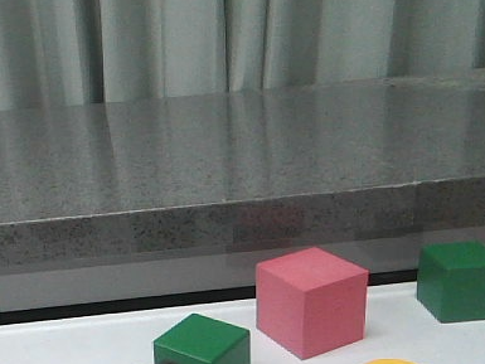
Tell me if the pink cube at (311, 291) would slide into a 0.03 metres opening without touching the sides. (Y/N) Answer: N
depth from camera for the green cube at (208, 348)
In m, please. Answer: 0.404 metres
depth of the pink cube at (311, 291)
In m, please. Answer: 0.448 metres
